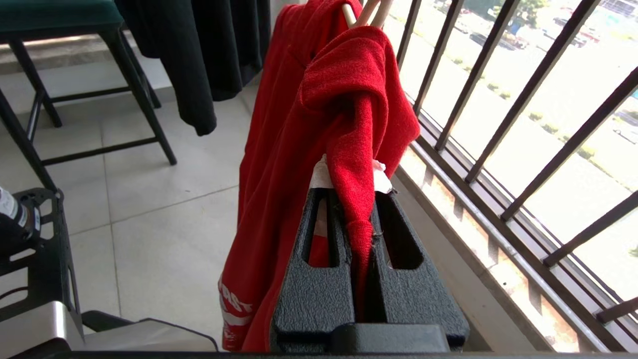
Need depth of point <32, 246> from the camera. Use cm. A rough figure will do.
~54 centimetres.
